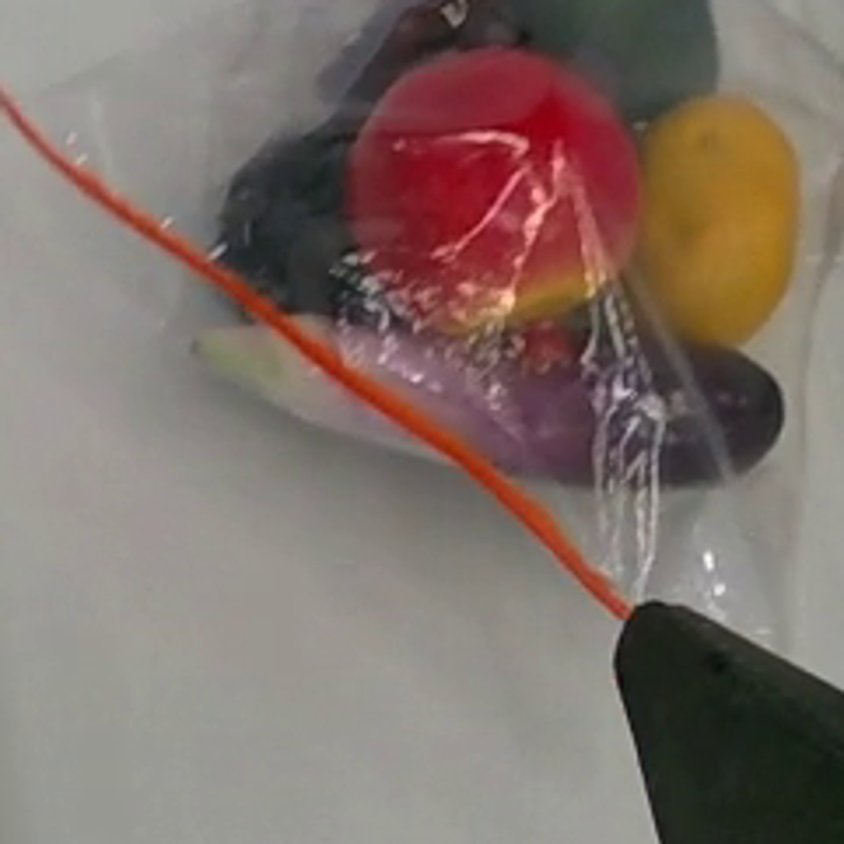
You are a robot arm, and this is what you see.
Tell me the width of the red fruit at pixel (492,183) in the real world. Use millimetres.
78

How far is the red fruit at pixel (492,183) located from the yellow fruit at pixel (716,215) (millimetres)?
91

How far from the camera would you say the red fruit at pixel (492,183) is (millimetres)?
359

